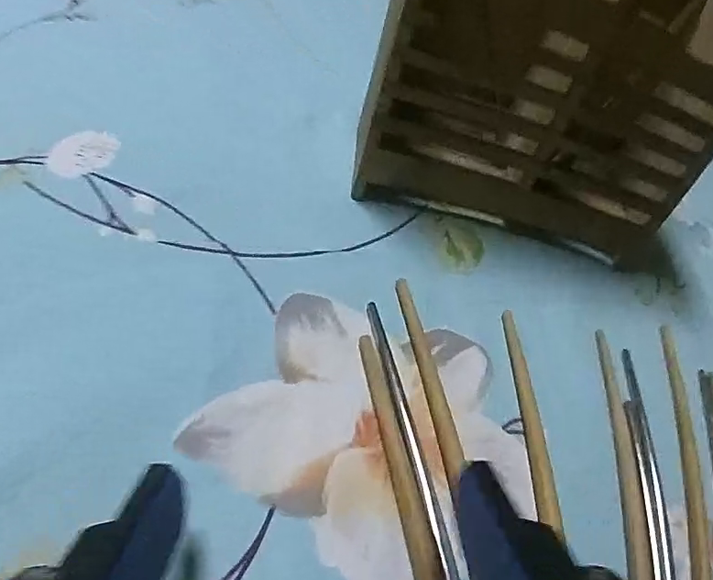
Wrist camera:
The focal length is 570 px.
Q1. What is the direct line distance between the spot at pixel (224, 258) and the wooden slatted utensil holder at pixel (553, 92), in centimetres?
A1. 13.5 centimetres.

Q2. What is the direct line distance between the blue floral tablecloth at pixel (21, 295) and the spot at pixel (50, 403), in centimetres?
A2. 4.3 centimetres.

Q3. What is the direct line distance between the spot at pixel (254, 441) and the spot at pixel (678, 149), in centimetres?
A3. 20.0 centimetres.

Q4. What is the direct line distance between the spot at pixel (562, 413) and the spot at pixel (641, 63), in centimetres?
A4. 13.1 centimetres.

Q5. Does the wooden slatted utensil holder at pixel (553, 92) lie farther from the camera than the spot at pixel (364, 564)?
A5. Yes.

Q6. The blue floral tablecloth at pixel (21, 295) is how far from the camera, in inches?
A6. 6.5 inches.

